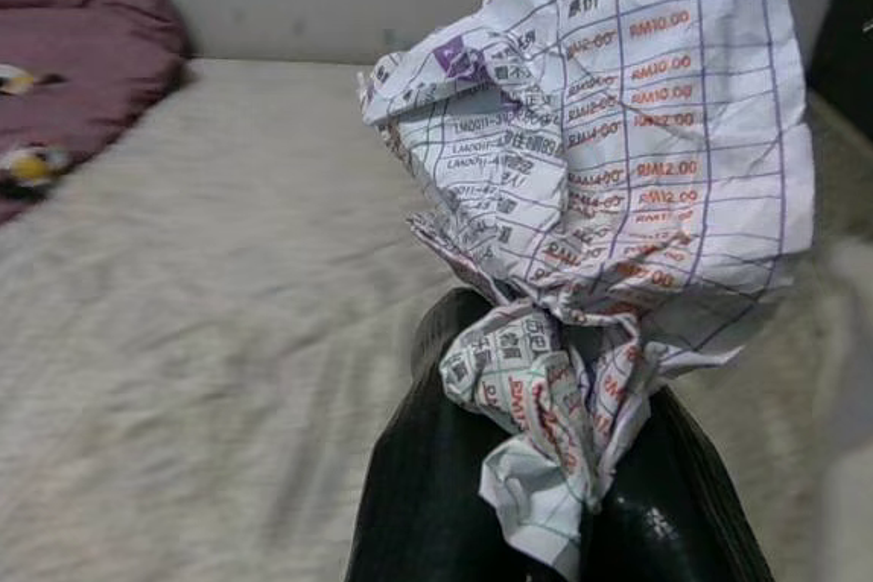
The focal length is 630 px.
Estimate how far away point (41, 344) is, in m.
0.606
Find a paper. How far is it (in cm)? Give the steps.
Location: (601, 136)
Endpoints: (461, 277), (811, 172)
Apparent size = √((811 - 461)² + (277 - 172)²) = 365 px
True size ≈ 4.3 cm
Distance from the camera = focal length × true size / apparent size = 630 × 4.3 / 365 = 7.4 cm
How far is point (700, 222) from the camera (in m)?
0.069
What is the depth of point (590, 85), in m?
0.080
